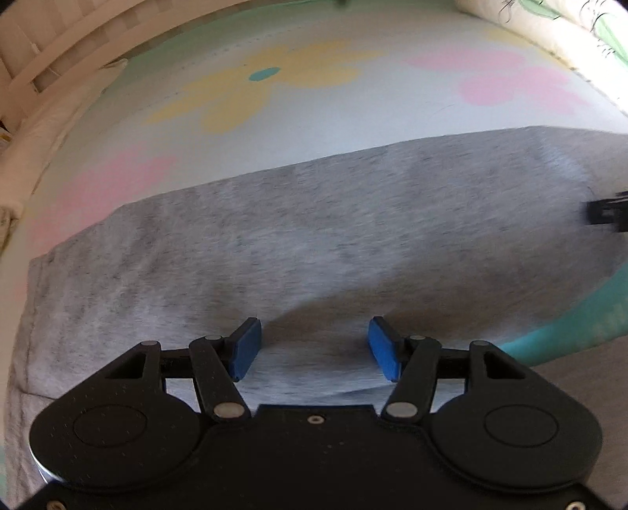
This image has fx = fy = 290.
Is the camera more than 8 centimeters away from the spot at pixel column 176, row 265?
=> Yes.
Which object has the greater depth, the spot at pixel column 519, row 318 or the spot at pixel column 512, row 159?
=> The spot at pixel column 512, row 159 is the more distant one.
Depth of the spot at pixel column 453, row 75 from the viewer?
=> Around 29.9 centimeters.
